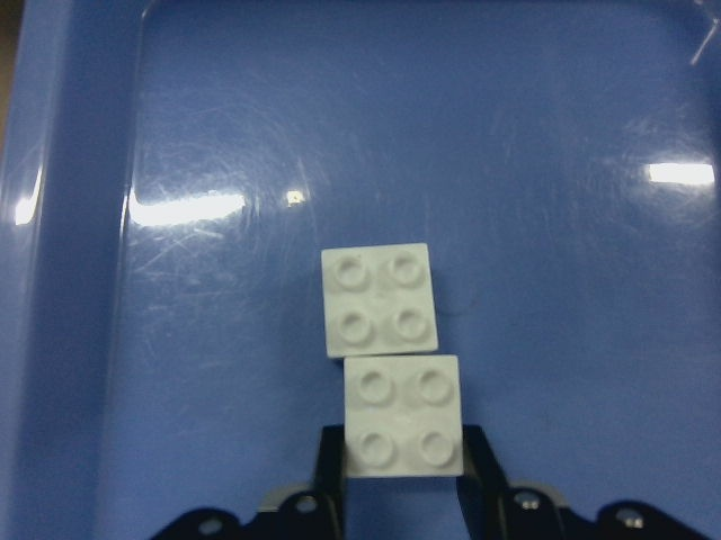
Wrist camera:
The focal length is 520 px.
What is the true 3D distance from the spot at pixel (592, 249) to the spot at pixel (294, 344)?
around 10.4 cm
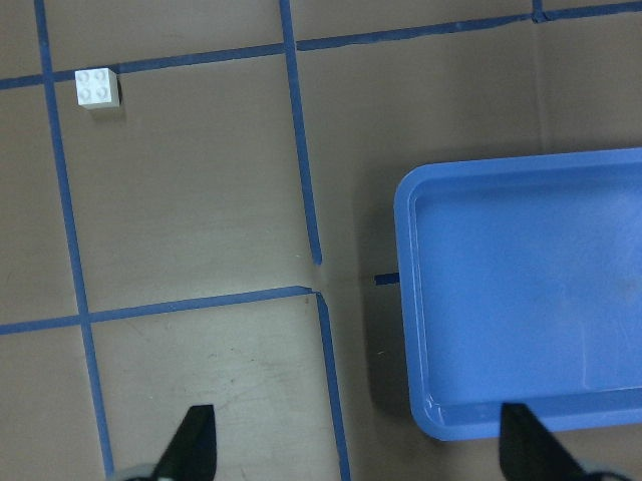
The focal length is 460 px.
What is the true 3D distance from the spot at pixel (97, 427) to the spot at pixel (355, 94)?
around 43.0 cm
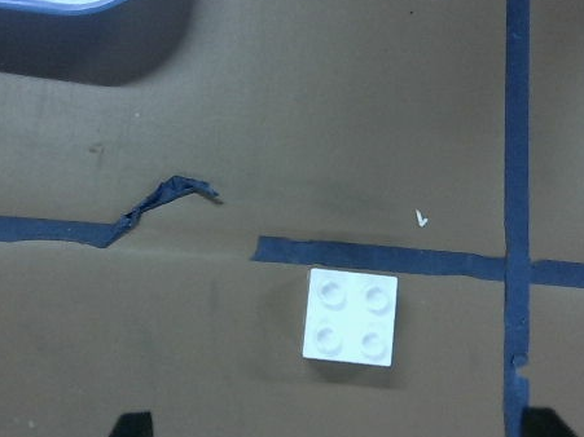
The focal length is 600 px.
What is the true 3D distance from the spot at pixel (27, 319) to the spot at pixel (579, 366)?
around 21.6 cm
